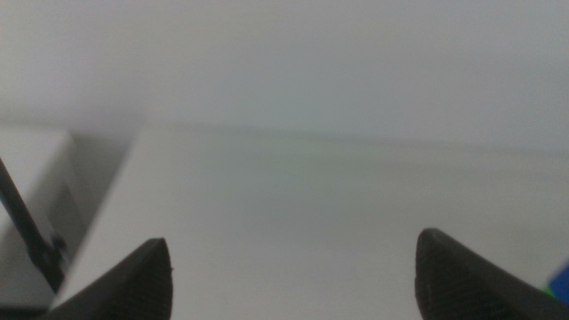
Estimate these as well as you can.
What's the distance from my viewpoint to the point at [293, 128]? 675 millimeters
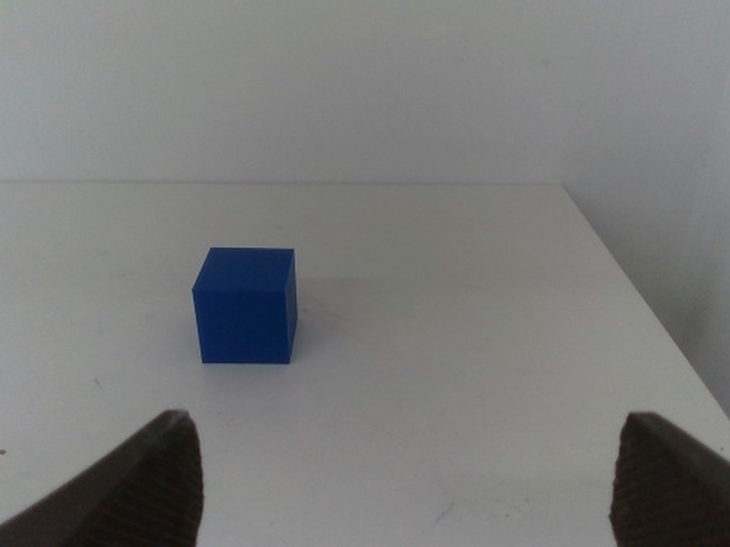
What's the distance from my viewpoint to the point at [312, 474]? 334 millimeters
